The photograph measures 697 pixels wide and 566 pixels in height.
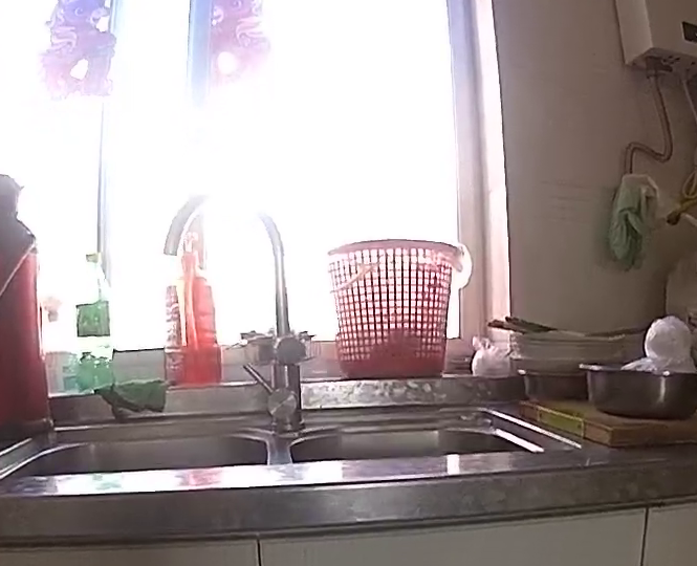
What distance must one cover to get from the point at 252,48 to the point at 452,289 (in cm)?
65.9

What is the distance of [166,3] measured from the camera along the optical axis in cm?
128.0

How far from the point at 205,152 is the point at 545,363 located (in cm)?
74.4

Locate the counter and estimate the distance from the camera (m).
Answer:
(316, 494), 0.538 m

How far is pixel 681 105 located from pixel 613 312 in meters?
0.485

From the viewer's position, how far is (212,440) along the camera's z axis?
92.5cm

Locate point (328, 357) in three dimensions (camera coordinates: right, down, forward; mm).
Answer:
(-35, 130, 1124)

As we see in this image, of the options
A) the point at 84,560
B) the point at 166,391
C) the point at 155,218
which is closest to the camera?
the point at 84,560

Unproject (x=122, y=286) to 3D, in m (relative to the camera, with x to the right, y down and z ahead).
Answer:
(-0.434, -0.008, 1.203)

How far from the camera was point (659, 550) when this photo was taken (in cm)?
59.3

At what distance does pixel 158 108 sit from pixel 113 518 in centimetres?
94.7

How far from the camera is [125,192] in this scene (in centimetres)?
123.0

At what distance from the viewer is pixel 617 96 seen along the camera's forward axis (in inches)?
47.14

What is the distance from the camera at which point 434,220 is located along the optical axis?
4.220 feet

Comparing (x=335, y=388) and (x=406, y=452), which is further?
(x=335, y=388)

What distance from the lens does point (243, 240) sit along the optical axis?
1.198 meters

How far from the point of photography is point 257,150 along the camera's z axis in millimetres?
1263

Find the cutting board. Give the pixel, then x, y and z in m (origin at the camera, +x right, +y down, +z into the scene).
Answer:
(652, 432), at (0.348, 0.155, 0.667)

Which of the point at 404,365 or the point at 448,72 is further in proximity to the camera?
the point at 448,72
